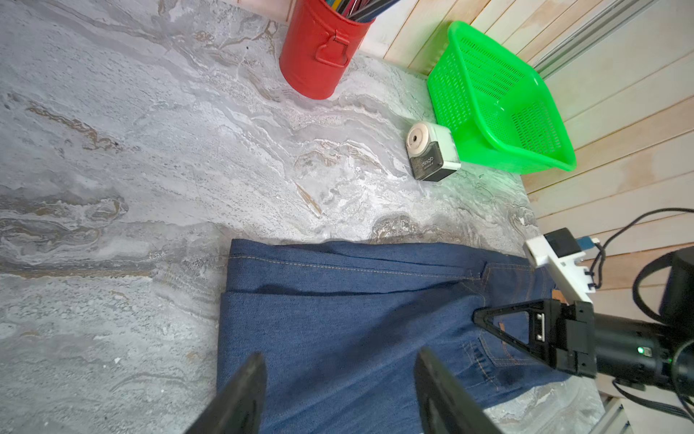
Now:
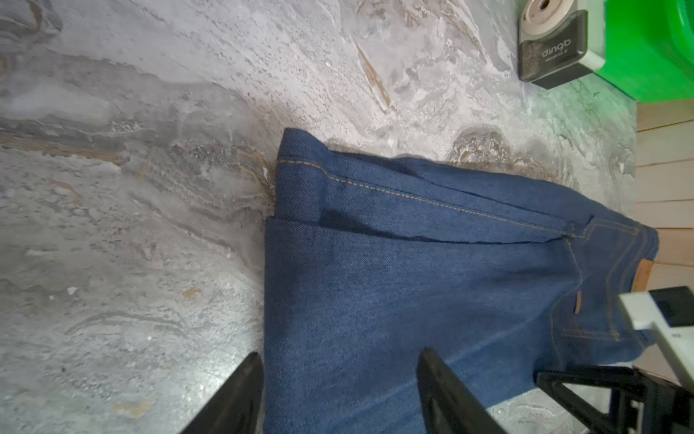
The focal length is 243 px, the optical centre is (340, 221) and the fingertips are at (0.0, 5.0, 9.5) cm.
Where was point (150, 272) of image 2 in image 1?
[166, 343]
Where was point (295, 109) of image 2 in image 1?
[258, 226]
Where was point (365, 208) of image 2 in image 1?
[299, 279]
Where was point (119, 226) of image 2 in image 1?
[148, 314]
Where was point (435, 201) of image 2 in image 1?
[352, 268]
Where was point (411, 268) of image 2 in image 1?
[333, 316]
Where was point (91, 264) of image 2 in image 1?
[130, 341]
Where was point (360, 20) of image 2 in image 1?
[296, 169]
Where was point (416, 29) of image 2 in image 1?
[334, 166]
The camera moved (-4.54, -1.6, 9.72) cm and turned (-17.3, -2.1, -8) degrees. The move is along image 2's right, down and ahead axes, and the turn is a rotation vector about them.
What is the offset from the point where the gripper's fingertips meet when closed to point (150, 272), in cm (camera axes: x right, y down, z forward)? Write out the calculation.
Same point in image 1: (166, 343)
Lens distortion: small, but non-square pixels can throw off triangulation
Depth ≈ 13.3 cm
Right of the camera ≈ -10.4 cm
Down from the camera ≈ 2.6 cm
Offset = (right, down, depth) - fingertips = (-10.4, 2.6, 13.3) - (0.0, 5.0, 9.5) = (-10.4, -2.4, 3.8) cm
Between the fingers? no
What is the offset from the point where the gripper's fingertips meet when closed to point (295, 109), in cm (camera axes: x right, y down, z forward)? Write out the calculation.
Same point in image 1: (258, 226)
Lens distortion: small, but non-square pixels can throw off triangulation
Depth ≈ 16.6 cm
Right of the camera ≈ -3.1 cm
Down from the camera ≈ -7.2 cm
Offset = (right, down, depth) - fingertips = (-3.1, -7.2, 16.6) - (0.0, 5.0, 9.5) = (-3.1, -12.2, 7.1) cm
Between the fingers? no
